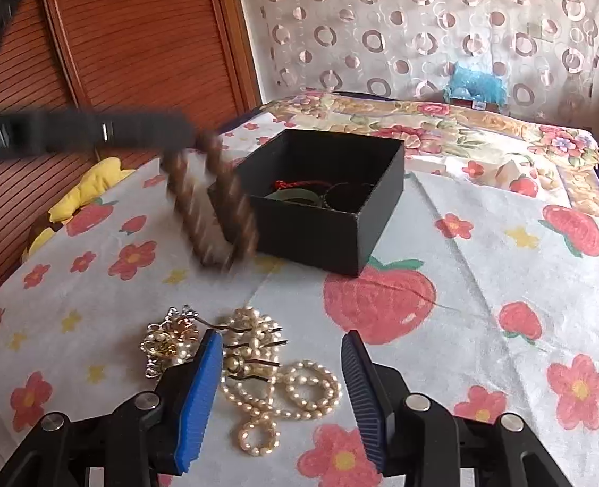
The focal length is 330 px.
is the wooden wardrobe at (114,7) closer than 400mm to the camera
No

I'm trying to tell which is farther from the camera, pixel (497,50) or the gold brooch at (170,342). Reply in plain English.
I'd go with pixel (497,50).

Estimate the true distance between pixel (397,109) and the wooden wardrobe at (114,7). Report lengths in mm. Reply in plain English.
Best guess: 1125mm.

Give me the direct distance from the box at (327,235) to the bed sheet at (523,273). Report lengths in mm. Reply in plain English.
About 159mm.

